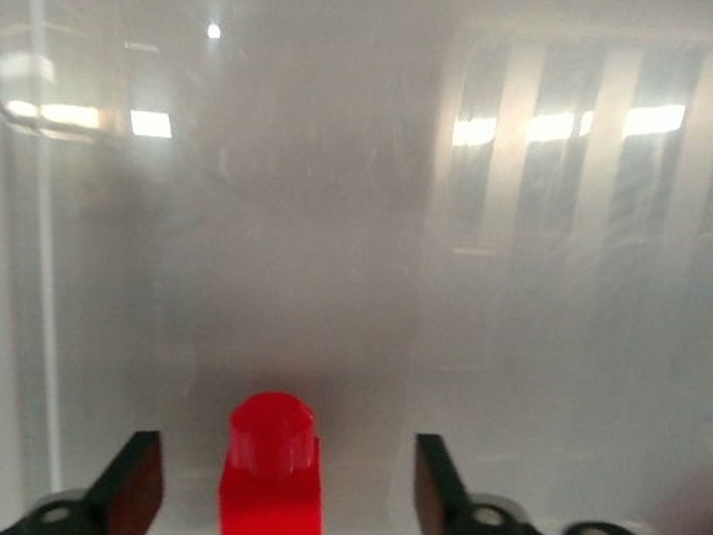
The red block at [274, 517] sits 0.5 in from the gripper's fingertips.
